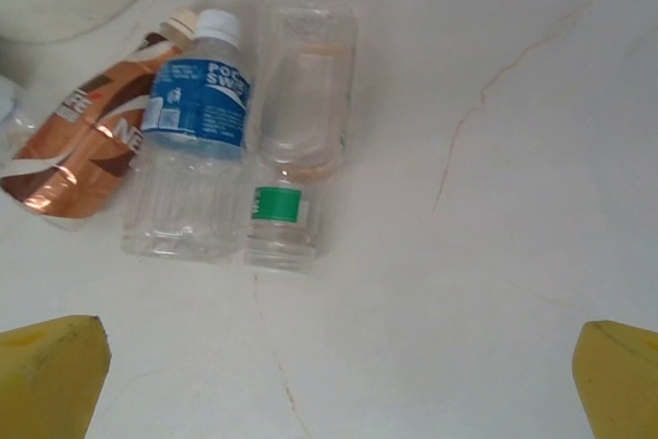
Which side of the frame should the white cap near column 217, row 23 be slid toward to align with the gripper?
right

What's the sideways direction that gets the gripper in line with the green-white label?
left

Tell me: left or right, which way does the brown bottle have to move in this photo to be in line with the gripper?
right

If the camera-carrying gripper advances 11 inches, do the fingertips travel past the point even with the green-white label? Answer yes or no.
yes

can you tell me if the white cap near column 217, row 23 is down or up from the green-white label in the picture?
up

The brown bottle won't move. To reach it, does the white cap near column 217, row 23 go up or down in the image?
down

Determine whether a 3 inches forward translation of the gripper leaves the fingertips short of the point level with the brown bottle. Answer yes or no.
yes

